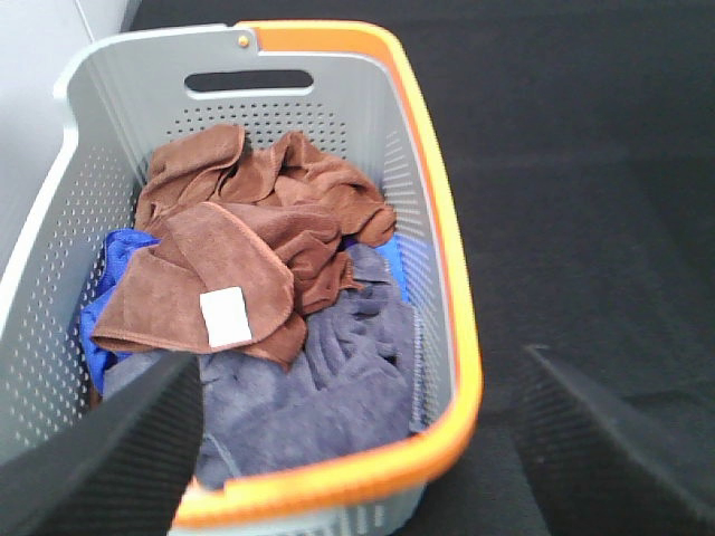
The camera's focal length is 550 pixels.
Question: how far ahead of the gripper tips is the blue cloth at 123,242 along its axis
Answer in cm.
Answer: 33.0 cm

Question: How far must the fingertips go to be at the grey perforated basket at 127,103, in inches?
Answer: 17.7 in

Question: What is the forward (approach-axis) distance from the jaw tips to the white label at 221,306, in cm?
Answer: 22.0 cm

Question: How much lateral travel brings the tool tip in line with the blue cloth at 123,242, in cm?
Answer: 18.7 cm left

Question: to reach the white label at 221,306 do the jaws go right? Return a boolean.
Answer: false

